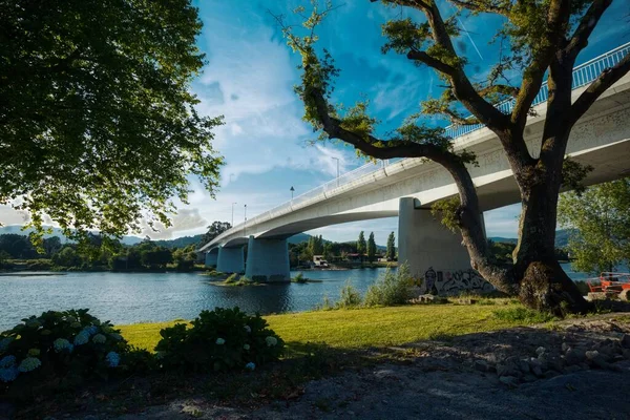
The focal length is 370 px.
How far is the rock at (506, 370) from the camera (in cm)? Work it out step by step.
Endpoints: (496, 369), (516, 369)
Real size ≈ 25.3 cm
Size in pixels = 516 − 496 = 20 px
Depth = focal length × real size / size in pixels = 370 × 25.3 / 20 = 468.1 cm
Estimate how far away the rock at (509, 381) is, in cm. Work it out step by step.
Endpoints: (498, 379), (518, 382)
Real size ≈ 23.4 cm
Size in pixels = √((518 − 498)² + (382 − 379)²) = 20 px
Depth = focal length × real size / size in pixels = 370 × 23.4 / 20 = 432.9 cm
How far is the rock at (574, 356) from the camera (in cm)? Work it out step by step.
Endpoints: (564, 355), (585, 355)
Real size ≈ 29.2 cm
Size in pixels = 585 − 564 = 21 px
Depth = focal length × real size / size in pixels = 370 × 29.2 / 21 = 514.5 cm
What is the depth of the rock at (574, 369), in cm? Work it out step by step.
Endpoints: (565, 371), (581, 367)
Real size ≈ 21.6 cm
Size in pixels = √((581 − 565)² + (371 − 367)²) = 16 px
Depth = focal length × real size / size in pixels = 370 × 21.6 / 16 = 499.5 cm
